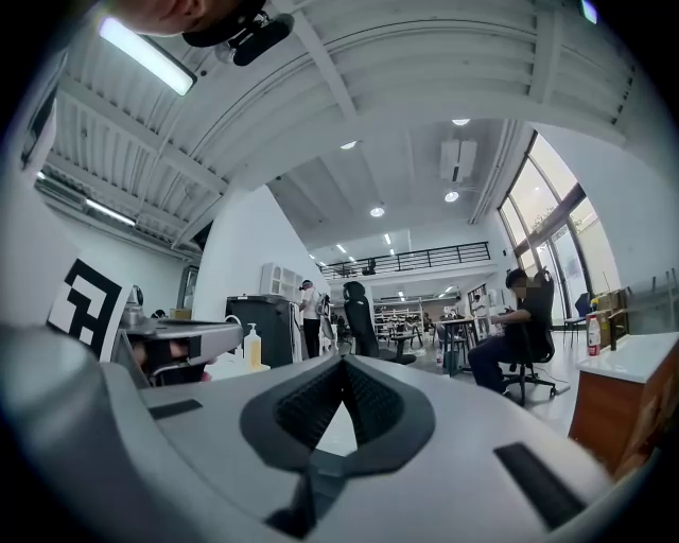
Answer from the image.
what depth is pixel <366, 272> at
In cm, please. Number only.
712.4

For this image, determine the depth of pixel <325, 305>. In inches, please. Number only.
115.2

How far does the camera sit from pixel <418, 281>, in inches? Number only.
241.0

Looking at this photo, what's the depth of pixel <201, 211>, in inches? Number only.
76.0

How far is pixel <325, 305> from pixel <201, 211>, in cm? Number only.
264.8

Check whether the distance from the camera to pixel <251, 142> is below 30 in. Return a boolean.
False

